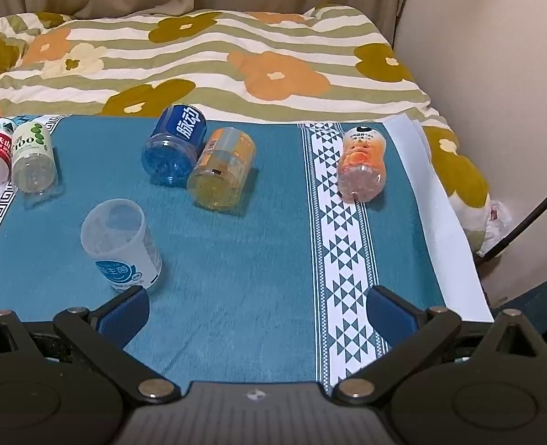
Find the distance between the spot at (x=354, y=45) and the camera. Give it in cm.
Answer: 104.9 centimeters
Need to know if the spot at (x=498, y=339) is further from the camera than the spot at (x=296, y=11). True or false?
Answer: False
The spot at (x=484, y=72) is further than the spot at (x=272, y=322) by how much? Give it in cm.
Answer: 47.4 centimeters
Would you say the spot at (x=258, y=103) sits under 120 centimeters away from the camera? True or false?
Answer: True
What is the true 3D distance from the spot at (x=258, y=103) to the spot at (x=72, y=205)? Give it in cm.
Answer: 53.8 centimeters
What's the distance to the spot at (x=72, y=205) from the camera position? Give it in cm.
Answer: 36.2 centimeters
Tell me how far it is between the spot at (x=498, y=339) and the spot at (x=272, y=322). Give it in cm.
Answer: 25.2 centimeters
